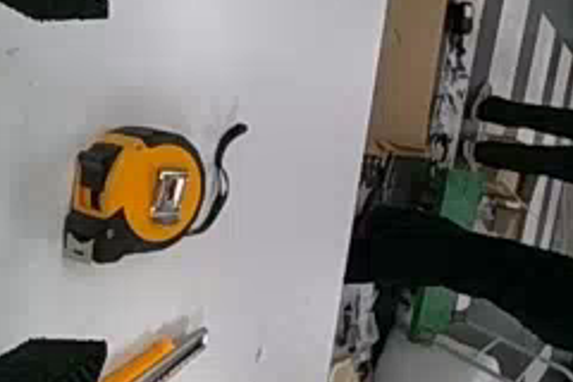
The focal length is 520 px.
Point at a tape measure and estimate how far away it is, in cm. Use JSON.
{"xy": [139, 175], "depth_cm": 29.5}
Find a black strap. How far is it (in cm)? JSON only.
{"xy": [239, 127], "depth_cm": 38.5}
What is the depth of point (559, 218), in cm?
609.6
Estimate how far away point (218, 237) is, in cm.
41.2
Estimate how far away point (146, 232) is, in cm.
30.5
